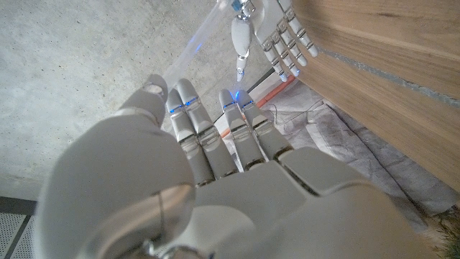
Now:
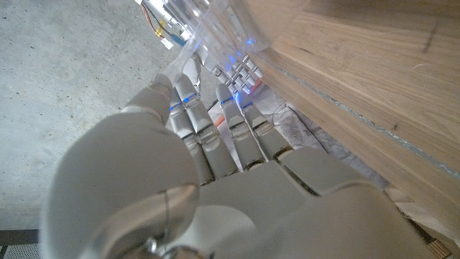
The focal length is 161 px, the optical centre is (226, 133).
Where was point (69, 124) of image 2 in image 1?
[100, 103]
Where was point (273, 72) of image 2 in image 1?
[318, 61]
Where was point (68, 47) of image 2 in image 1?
[110, 25]
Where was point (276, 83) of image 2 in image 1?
[316, 76]
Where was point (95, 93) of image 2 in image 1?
[128, 74]
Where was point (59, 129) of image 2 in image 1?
[91, 106]
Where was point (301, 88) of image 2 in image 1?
[356, 75]
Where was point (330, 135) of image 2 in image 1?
[378, 136]
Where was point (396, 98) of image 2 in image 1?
out of view
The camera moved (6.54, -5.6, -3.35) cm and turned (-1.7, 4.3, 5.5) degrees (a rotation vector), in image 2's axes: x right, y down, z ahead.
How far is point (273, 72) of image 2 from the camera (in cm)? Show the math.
Match in image 1: (318, 61)
Lens distortion: small, but non-square pixels can throw off triangulation
Depth by eye ≈ 54.7 cm
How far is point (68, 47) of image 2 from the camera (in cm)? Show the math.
Match in image 1: (110, 25)
Lens distortion: small, but non-square pixels can throw off triangulation
Depth by eye ≈ 60.4 cm
